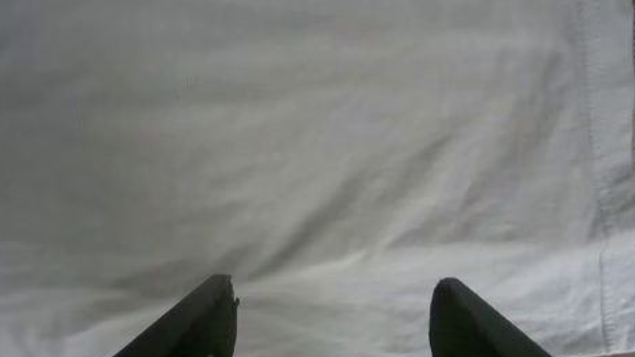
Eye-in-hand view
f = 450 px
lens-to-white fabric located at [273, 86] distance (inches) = 8.3
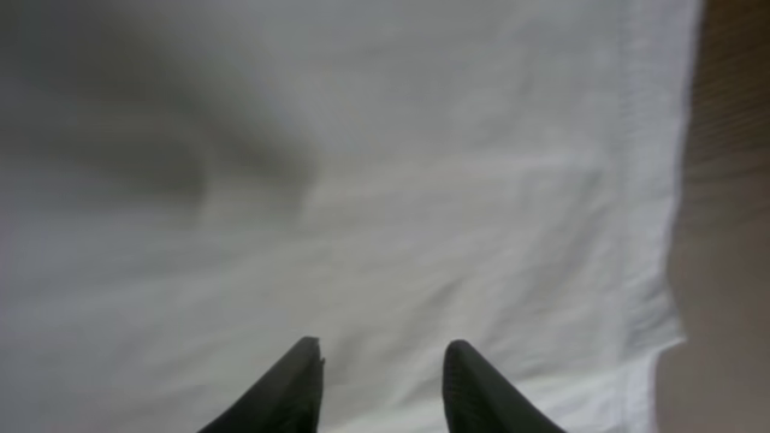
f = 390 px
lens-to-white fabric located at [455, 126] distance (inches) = 4.6
